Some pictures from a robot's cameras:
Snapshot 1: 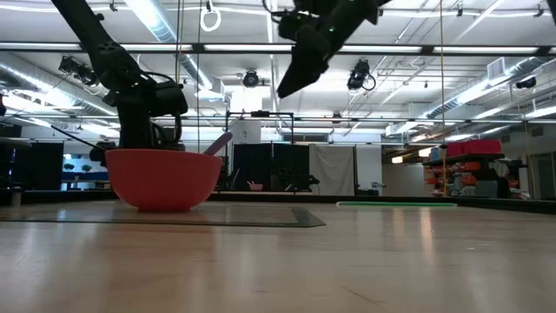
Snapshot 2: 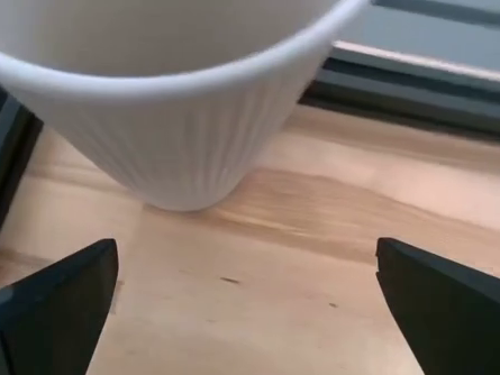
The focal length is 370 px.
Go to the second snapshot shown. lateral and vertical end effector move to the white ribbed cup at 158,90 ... Left: 1 inch / up: 2 inches.
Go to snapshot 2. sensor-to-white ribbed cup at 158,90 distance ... 2 inches.
